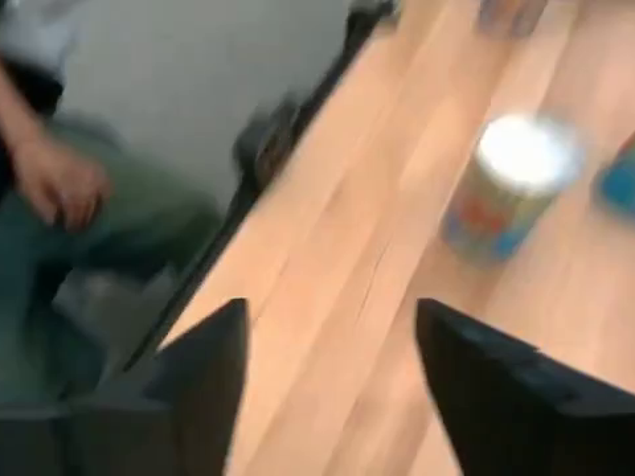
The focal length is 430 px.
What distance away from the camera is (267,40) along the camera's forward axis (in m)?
1.656

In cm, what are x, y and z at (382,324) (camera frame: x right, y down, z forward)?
(4.9, 6.6, 32.9)

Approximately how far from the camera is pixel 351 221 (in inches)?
14.71

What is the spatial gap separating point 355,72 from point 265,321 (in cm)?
28.8

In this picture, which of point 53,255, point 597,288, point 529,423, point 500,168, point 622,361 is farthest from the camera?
point 53,255

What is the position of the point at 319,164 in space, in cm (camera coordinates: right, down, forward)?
(0.1, -6.8, 40.5)

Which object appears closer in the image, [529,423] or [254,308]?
[529,423]

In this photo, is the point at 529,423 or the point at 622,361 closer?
the point at 529,423

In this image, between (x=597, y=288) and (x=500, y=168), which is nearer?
(x=500, y=168)

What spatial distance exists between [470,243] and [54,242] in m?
0.485

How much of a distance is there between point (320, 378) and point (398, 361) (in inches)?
2.28

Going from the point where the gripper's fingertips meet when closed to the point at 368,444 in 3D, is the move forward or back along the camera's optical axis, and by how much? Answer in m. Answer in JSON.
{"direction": "forward", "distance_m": 0.179}

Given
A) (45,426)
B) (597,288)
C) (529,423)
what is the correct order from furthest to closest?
(597,288), (529,423), (45,426)

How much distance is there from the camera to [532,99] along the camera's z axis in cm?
43.7

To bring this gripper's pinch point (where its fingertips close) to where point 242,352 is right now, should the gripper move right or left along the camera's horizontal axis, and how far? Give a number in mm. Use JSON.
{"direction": "left", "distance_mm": 23}

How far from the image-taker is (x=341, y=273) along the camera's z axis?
350 mm

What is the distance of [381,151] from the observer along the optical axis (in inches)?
16.14

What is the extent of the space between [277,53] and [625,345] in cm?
156.0

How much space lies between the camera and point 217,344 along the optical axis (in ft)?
0.255

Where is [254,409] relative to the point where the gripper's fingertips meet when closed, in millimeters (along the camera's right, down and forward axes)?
(-50, 101, 191)

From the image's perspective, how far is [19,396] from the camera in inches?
17.06

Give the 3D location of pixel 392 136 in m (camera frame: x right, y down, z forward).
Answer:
(0.071, -0.097, 0.419)

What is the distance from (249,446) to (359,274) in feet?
0.493

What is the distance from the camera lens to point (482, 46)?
0.477m

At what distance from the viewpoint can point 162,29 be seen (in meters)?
1.715

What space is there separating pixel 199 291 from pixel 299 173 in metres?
0.141

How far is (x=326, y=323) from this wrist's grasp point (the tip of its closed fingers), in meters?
0.226
